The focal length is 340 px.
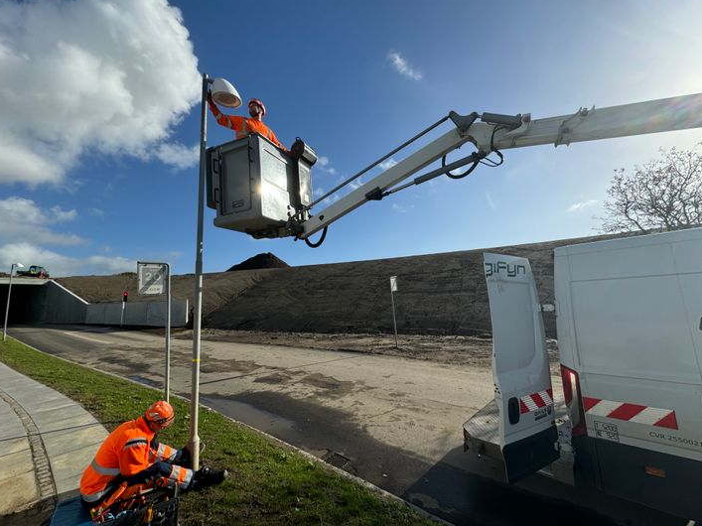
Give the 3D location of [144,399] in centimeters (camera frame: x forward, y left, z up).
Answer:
(768, 469, -310)

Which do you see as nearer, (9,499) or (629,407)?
(629,407)

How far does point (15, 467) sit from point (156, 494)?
2.91 m

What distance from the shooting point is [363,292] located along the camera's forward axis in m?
26.6

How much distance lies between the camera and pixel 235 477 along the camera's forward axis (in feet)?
13.4

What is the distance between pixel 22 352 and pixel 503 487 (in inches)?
854

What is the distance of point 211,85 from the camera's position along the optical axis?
4089 mm

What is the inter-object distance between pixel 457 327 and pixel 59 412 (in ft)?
53.5

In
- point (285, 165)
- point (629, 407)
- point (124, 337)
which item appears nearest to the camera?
point (629, 407)

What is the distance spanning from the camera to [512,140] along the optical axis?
421cm

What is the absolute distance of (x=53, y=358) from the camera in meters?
14.9

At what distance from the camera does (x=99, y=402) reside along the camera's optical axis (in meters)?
7.27

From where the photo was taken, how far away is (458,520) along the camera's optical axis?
3517 millimetres

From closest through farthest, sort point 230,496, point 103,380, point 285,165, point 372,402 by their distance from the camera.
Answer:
point 230,496 → point 285,165 → point 372,402 → point 103,380

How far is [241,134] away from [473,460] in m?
5.41

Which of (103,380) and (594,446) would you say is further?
(103,380)

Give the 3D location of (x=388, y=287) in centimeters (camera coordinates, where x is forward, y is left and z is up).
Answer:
(2585, -287, -186)

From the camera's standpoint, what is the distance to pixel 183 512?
3453 millimetres

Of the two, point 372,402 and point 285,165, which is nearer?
point 285,165

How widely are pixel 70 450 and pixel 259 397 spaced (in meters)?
3.96

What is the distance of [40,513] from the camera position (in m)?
3.52

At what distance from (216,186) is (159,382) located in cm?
875

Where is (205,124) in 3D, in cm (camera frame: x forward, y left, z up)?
(423, 183, 174)
